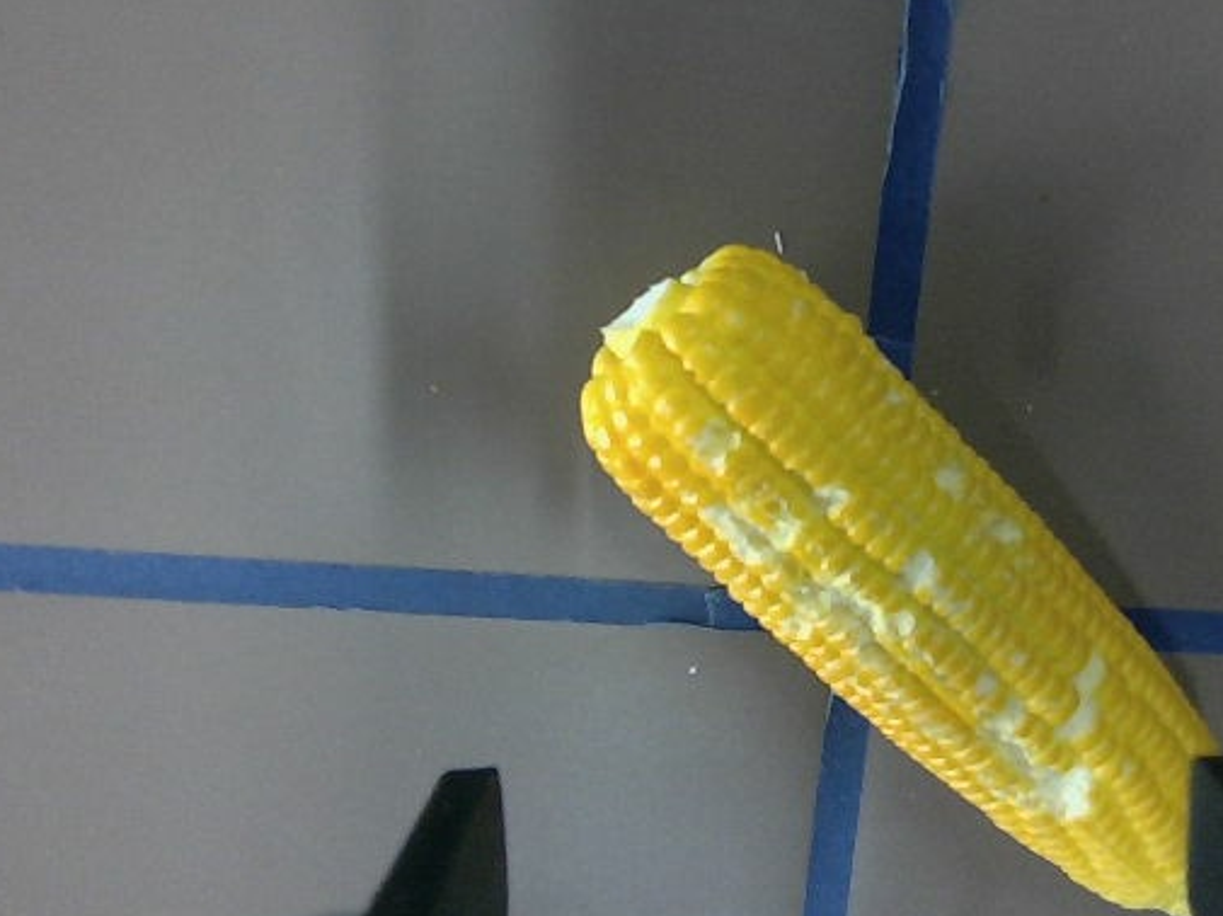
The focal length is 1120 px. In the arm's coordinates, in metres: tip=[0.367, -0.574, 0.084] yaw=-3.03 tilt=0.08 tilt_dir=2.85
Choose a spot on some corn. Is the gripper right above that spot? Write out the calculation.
Corn: at (747, 415)
Where the gripper would land: (805, 674)
Error right in the image ≈ -0.010 m
Error up in the image ≈ 0.050 m
Image right, in the arm's axes = (cos(yaw), sin(yaw)) = (cos(-3.03), sin(-3.03)) = (-0.994, -0.111)
Image up, in the arm's axes = (-sin(yaw), cos(yaw)) = (0.111, -0.994)
Move = error right * image right + error up * image up = -0.010 * (-0.994, -0.111) + 0.050 * (0.111, -0.994) = (0.015, -0.049) m
Target = tip + move = (0.367, -0.574) + (0.015, -0.049) = (0.382, -0.623) m
Length of the move = sqrt(0.015^2 + (-0.049)^2) = 0.051 m
Lined up (within 0.02 m)? 0.051 >= 0.02, so no
